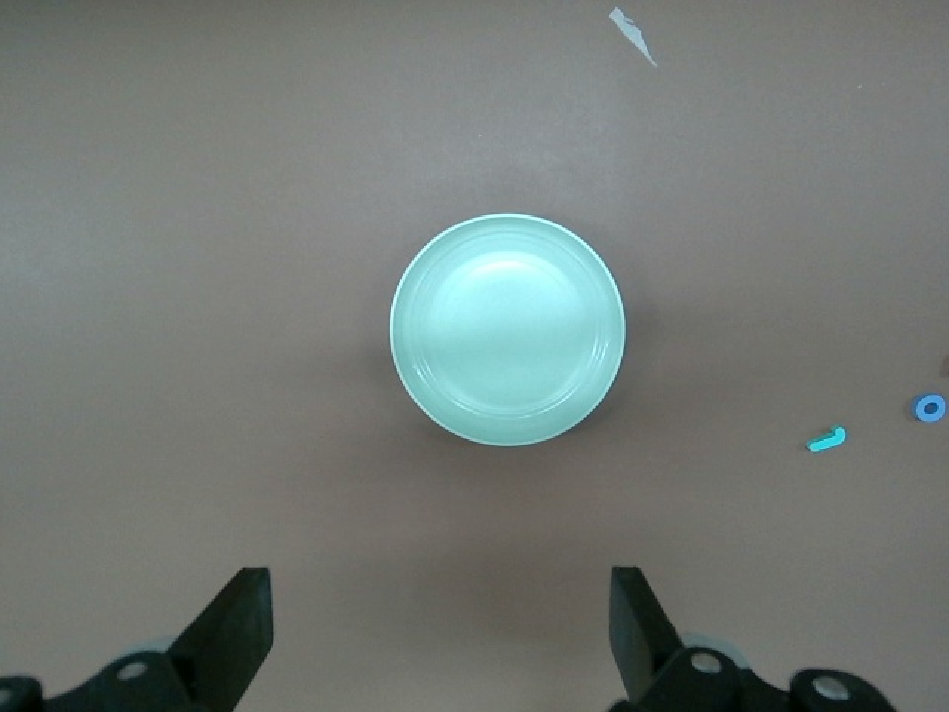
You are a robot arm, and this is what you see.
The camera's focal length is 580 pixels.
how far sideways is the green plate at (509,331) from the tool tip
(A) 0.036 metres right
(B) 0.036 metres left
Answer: A
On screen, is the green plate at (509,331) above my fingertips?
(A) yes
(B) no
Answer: A
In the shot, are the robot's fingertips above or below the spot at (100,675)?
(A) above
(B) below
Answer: A
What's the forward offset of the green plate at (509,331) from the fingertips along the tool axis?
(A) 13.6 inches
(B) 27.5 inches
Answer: A
